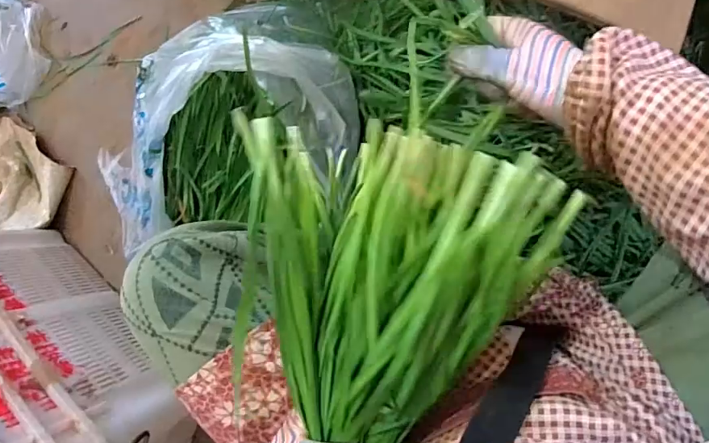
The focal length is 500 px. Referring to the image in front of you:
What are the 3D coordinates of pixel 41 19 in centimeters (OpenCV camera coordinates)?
(-91.3, -56.6, 113.3)

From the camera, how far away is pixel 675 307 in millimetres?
317

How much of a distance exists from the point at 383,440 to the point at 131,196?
2.279 feet

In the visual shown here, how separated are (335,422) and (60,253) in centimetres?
96.7

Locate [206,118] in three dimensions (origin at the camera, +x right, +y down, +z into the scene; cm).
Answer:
(-24.9, -17.1, 79.7)

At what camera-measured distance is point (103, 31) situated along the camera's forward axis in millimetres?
1033

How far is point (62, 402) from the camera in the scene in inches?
25.09

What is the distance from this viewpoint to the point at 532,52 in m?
0.294

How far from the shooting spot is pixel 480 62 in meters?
0.319

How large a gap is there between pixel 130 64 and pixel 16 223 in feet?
1.649

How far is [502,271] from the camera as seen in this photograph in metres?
0.286

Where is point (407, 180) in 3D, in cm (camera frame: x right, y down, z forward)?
(3.2, -2.5, 29.9)

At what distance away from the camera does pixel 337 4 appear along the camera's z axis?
779 mm

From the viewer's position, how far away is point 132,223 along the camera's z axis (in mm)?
828

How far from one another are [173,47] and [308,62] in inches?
12.43

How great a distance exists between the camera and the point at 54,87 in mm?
1112
